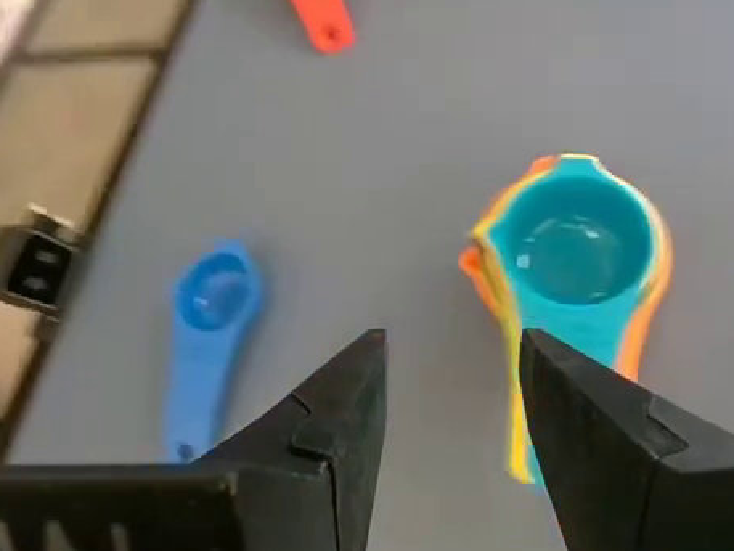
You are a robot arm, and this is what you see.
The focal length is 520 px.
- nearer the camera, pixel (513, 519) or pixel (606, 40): Pixel (513, 519)
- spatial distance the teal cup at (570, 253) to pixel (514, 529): 5.5 in
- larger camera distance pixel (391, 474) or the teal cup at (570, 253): Pixel (391, 474)
